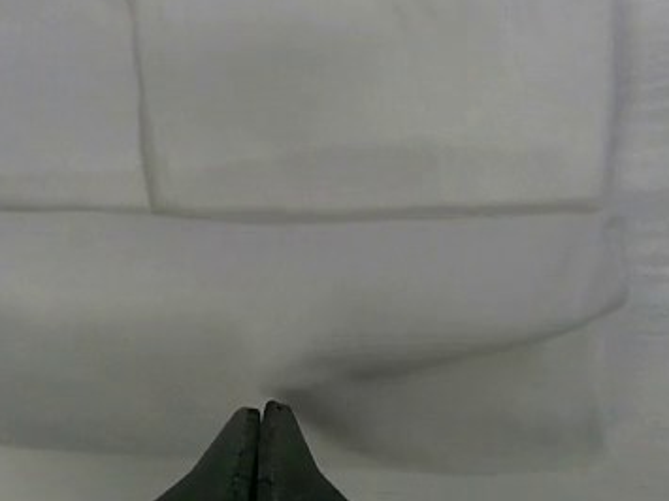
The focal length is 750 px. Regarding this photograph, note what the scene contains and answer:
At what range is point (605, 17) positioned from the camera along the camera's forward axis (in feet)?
0.532

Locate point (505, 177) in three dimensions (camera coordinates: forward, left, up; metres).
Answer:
(0.174, -0.039, 0.016)

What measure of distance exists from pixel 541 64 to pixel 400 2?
0.033m

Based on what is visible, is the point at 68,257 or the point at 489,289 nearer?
the point at 489,289

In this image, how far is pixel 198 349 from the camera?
19.3cm

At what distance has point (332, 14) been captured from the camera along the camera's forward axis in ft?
0.566

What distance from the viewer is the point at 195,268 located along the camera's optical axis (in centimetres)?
19.0

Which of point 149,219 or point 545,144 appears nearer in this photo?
point 545,144

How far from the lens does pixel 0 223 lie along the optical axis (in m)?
0.203

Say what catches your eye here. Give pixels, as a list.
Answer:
- band (155, 313)

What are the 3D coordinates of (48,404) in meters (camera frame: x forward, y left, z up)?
(0.211, 0.084, -0.045)

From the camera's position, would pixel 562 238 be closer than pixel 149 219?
Yes

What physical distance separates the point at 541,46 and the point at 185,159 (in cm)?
8.8

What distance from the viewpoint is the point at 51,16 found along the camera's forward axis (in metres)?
0.189

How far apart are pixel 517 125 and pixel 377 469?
97 mm

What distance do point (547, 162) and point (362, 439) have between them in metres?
0.084

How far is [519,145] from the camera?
0.171m

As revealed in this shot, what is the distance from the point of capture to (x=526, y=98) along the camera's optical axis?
169 millimetres
